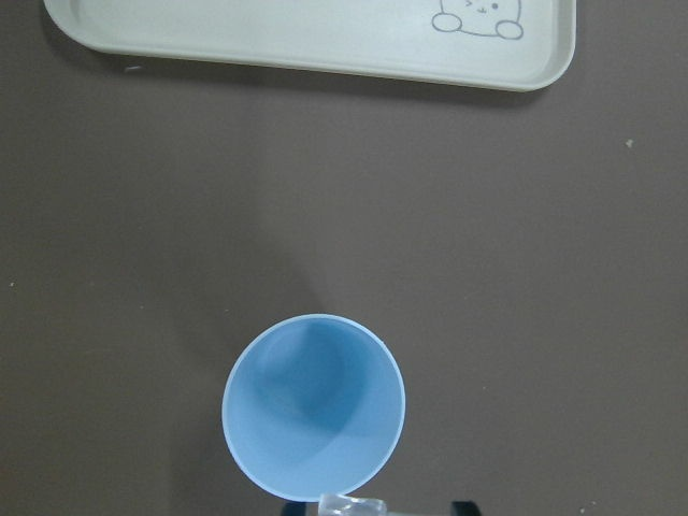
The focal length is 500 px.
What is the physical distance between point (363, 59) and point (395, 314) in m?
0.152

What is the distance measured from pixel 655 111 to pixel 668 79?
25 mm

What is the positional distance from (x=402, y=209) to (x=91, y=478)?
0.748ft

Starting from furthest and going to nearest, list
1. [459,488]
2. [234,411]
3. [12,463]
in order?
[459,488] > [12,463] > [234,411]

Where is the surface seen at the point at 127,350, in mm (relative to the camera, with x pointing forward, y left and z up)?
(272, 118, -49)

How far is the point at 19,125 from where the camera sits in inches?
10.53

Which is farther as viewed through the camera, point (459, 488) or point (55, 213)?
point (459, 488)

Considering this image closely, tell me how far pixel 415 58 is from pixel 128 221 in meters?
0.193

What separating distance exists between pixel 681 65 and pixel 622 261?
14.1 cm

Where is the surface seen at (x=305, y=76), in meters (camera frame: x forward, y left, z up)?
(0.293, 0.023, 0.108)

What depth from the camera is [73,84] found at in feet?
0.894

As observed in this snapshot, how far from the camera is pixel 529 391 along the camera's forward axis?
0.309 m

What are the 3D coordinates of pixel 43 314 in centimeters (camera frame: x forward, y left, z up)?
(26.6, 16.1, -2.9)

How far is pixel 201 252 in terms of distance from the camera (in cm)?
28.0

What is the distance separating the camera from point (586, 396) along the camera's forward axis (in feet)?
1.033

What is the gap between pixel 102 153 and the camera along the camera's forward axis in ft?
0.898

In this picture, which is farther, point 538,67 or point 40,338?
point 538,67

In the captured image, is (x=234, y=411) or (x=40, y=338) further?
(x=40, y=338)

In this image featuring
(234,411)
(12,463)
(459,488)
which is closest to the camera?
(234,411)

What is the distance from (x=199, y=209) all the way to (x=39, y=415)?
138 millimetres

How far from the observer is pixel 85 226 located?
27.1 cm

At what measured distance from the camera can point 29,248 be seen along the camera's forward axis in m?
0.266

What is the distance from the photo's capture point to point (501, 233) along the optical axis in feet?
1.016
